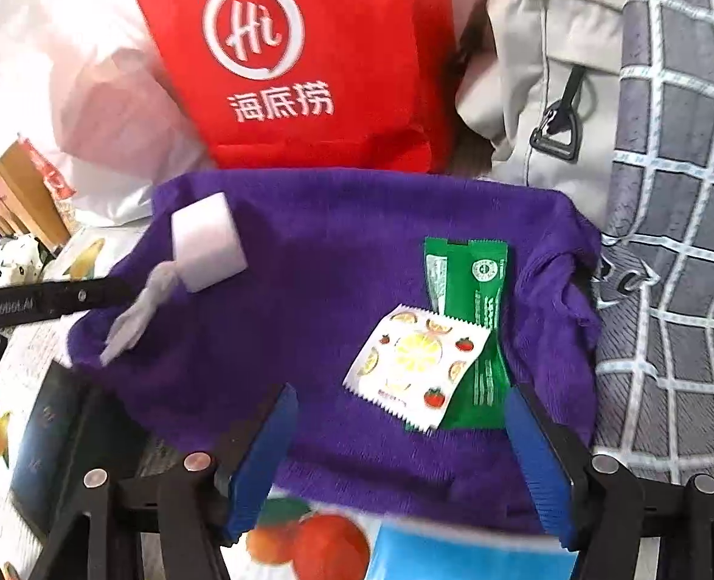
<question>i need the depth for pixel (102, 335)
No need to be exact.</question>
<answer>10in</answer>
<question>Can you measure pixel (558, 60) to pixel (102, 335)? No need to be exact.</question>
<answer>15in</answer>
<question>depth from camera for pixel (331, 495)
No need to be exact.</question>
<answer>6in</answer>
<question>What's the depth to pixel (645, 346)? No need to be exact.</question>
<answer>5in</answer>
<question>Along the viewing direction, how far away is pixel (558, 60)? No need to be exact.</question>
<answer>7in</answer>
